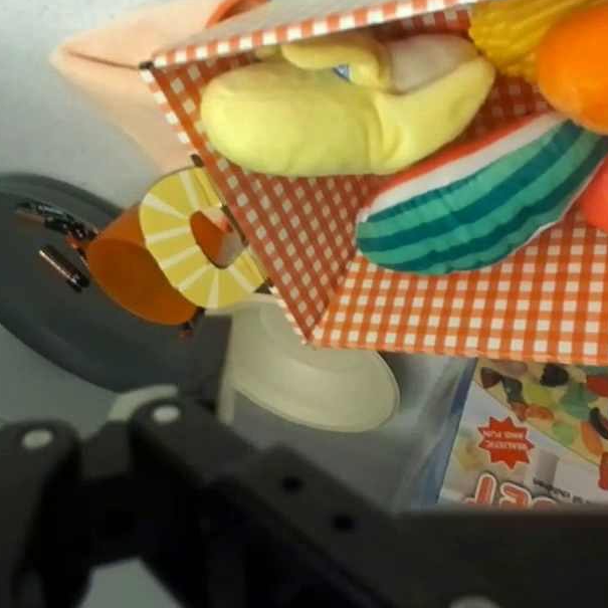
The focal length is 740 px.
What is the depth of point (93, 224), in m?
0.524
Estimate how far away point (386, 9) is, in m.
0.242
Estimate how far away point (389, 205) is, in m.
0.341
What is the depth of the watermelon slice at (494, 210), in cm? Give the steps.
True size: about 5.0 cm
Edge pixels: (462, 147), (515, 252)
Apparent size = sqrt((515 - 462)^2 + (252 - 147)^2) = 118 px
Depth = focal length * true size / apparent size = 740 * 5.0 / 118 = 31.4 cm
